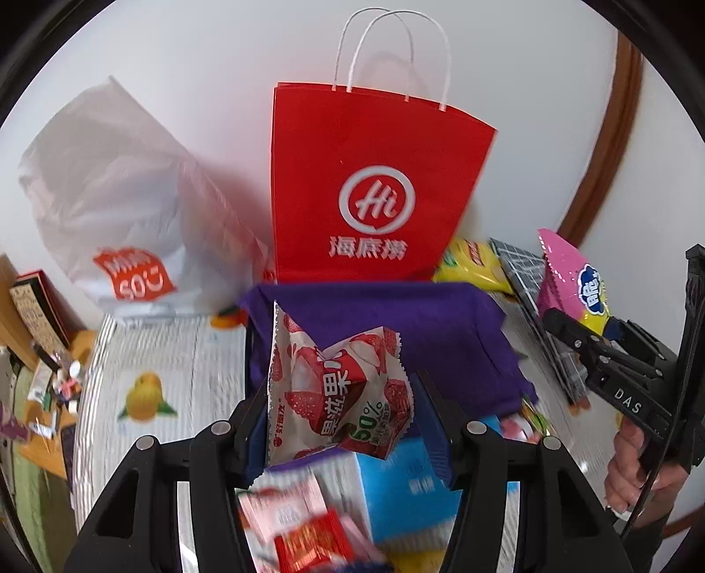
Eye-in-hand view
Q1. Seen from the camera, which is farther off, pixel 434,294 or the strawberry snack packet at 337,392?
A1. pixel 434,294

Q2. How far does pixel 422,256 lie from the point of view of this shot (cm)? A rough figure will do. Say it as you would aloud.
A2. thirty-four centimetres

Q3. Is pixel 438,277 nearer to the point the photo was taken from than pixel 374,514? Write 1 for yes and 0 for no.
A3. 0

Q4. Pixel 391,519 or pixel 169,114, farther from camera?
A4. pixel 169,114

